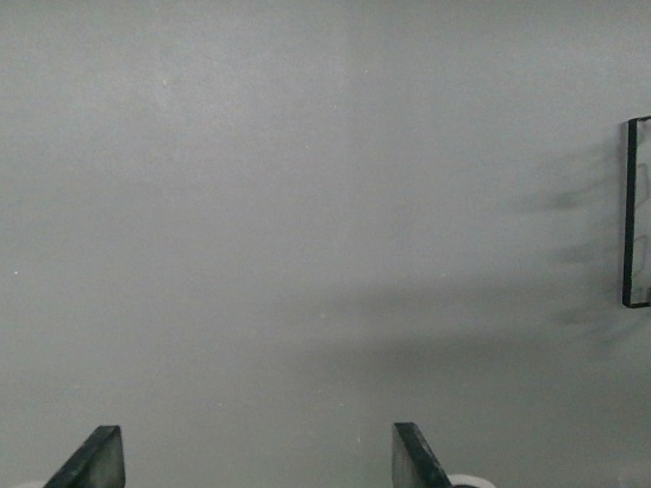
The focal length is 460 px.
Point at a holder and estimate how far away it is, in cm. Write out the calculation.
Position in the image: (644, 213)
Endpoints: (643, 117), (643, 306)
Size in pixels = 306 - 117 = 189 px
True size ≈ 22.5 cm
Depth = focal length · true size / size in pixels = 460 · 22.5 / 189 = 54.8 cm
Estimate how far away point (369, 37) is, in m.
0.51
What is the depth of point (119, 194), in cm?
55.3
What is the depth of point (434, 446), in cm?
61.9
